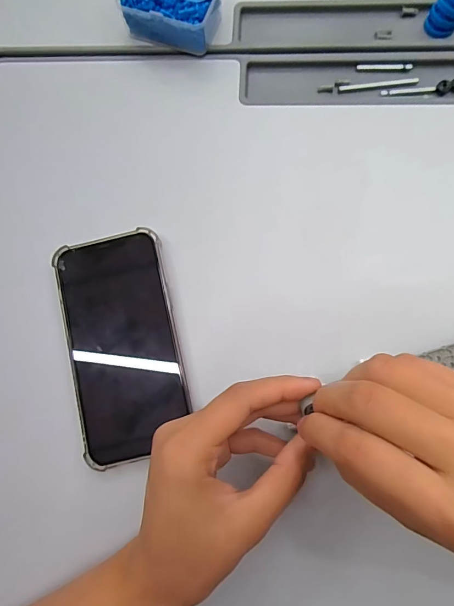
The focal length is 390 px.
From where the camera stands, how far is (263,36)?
326 mm

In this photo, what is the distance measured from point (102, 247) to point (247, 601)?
0.879 feet

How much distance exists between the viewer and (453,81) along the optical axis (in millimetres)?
311

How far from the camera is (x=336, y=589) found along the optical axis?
0.894 feet

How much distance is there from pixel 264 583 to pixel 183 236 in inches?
9.87

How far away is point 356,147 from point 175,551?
0.303 meters

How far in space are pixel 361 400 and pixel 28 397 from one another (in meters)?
0.380

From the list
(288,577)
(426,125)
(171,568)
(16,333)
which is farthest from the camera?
(16,333)

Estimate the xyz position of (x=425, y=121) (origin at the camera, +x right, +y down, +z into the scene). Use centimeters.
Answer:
(15.2, -14.0, 30.8)

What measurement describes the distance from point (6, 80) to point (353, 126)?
28.3cm

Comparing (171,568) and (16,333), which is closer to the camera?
(171,568)

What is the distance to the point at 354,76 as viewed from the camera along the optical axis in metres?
0.318

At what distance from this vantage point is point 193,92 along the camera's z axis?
31.8cm

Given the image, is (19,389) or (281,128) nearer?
(281,128)

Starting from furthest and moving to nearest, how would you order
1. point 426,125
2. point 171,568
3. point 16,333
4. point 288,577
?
point 16,333 > point 426,125 > point 288,577 > point 171,568

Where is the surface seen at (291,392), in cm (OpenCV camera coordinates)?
(3.4, 4.7, 20.7)

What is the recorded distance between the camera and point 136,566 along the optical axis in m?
0.203

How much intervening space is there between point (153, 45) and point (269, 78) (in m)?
0.100

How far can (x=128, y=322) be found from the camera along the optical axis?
0.281 metres

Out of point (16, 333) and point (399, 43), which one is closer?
point (399, 43)

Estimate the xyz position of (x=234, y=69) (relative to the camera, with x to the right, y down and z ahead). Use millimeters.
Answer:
(6, -189, 321)

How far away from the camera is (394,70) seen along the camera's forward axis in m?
0.317

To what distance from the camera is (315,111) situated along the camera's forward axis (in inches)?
12.44
